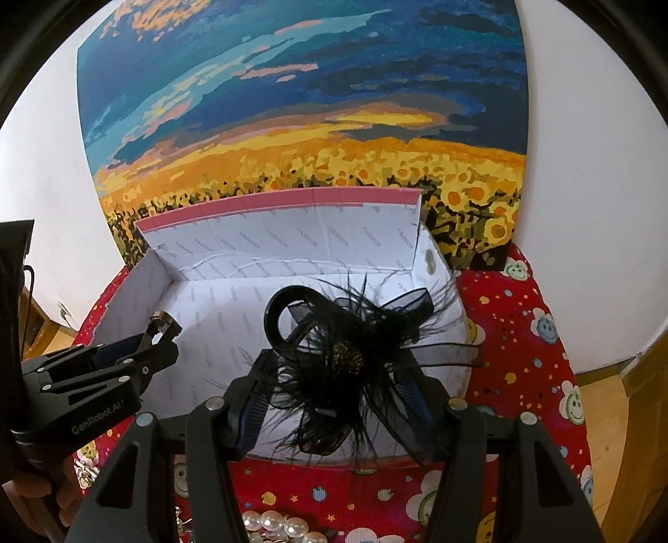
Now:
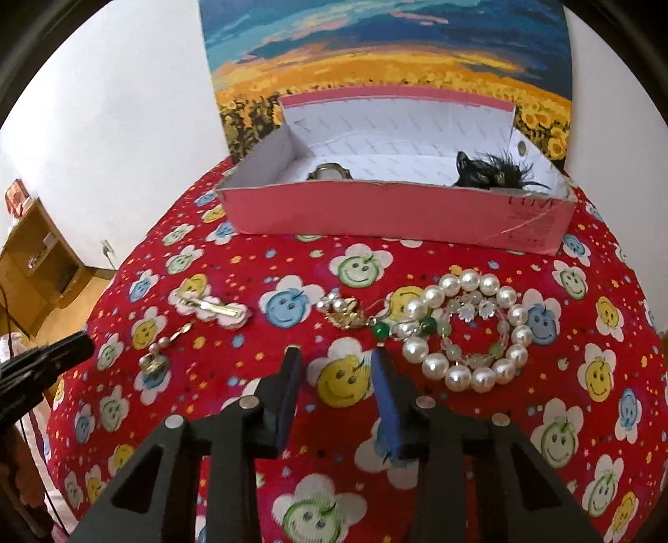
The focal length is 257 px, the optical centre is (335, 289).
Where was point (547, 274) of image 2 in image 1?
[398, 506]
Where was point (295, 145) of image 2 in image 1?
[167, 269]
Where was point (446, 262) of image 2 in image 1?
[262, 487]
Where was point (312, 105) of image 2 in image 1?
[166, 229]
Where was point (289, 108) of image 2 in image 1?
[147, 233]
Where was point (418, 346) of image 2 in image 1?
out of view
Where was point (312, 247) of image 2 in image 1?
hidden
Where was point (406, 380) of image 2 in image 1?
on the gripper
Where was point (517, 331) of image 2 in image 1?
out of view
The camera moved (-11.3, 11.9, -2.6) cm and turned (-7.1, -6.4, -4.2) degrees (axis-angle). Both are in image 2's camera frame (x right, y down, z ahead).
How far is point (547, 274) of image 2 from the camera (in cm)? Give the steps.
In image 1: (398, 506)
Lens distortion: too large to triangulate
Depth by eye: about 13.8 cm
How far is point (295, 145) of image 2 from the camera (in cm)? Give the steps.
In image 1: (167, 269)
Lens distortion: too large to triangulate
Depth by eye: about 29.5 cm
